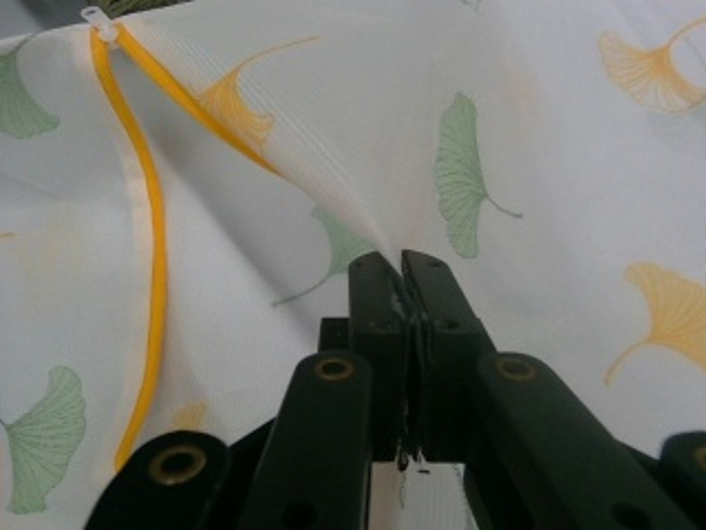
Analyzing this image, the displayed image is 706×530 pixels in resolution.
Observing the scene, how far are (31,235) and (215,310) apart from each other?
0.11 metres

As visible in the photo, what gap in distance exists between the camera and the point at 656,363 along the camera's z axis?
179 mm

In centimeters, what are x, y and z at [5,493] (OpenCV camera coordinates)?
(-13.8, 9.0, 18.9)

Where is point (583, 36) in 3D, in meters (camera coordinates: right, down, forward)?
(0.114, -0.113, 0.236)

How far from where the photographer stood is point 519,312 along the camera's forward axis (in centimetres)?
19.2

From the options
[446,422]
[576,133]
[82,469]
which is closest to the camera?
[446,422]

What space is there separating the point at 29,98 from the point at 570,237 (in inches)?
9.27

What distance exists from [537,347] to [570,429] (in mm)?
137

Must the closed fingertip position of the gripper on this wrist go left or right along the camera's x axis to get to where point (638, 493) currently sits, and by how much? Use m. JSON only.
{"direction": "right", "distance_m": 0.020}

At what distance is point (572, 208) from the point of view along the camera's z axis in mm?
205

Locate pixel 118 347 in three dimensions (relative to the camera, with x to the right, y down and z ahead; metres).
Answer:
(-0.102, 0.036, 0.208)

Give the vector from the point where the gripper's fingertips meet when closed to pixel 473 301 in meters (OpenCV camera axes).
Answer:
(0.040, 0.008, 0.084)

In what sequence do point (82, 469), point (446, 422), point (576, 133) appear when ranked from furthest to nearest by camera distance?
point (576, 133)
point (82, 469)
point (446, 422)

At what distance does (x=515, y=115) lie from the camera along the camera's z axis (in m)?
0.22

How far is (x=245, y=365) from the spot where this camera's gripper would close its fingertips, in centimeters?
10.7

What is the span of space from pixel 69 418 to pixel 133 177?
111 millimetres

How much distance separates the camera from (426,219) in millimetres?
207

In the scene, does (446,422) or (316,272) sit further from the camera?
(316,272)

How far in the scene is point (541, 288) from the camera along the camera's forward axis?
0.20 m

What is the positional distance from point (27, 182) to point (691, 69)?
1.049 ft

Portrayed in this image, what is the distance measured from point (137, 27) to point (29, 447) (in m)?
0.17

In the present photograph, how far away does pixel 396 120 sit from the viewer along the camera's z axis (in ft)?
0.73

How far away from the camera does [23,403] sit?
0.665ft

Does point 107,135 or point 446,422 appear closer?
point 446,422

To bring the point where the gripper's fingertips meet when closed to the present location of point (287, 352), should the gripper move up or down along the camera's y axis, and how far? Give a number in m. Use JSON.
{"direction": "down", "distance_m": 0.030}

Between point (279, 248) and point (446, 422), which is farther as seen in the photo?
point (279, 248)

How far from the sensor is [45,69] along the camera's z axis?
19.6 centimetres
